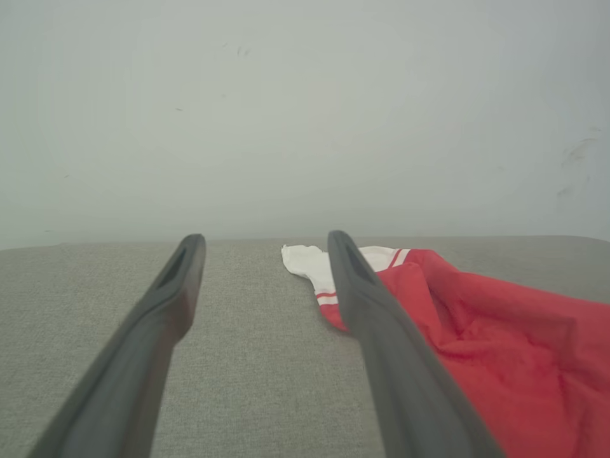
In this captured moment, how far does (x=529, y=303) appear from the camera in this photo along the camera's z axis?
0.752ft

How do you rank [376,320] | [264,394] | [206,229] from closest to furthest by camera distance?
[376,320], [264,394], [206,229]

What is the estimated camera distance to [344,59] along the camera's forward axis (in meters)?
0.52

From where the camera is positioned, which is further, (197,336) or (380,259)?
(380,259)

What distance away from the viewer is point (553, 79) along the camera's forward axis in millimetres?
621

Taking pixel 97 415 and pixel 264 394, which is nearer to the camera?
pixel 97 415

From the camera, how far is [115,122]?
49.0 centimetres

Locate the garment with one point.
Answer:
(512, 356)

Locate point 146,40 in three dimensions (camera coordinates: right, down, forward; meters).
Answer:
(-0.243, -0.290, 0.447)

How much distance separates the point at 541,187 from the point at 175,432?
2.795 ft

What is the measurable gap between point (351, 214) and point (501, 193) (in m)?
0.35

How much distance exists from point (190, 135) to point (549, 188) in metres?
0.80

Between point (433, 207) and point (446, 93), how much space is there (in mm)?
233

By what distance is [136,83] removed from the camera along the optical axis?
471 mm

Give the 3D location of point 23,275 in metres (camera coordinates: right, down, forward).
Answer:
(-0.336, 0.057, 0.342)

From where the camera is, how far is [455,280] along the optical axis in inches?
10.88

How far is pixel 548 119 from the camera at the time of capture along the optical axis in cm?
65.9

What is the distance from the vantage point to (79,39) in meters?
0.43
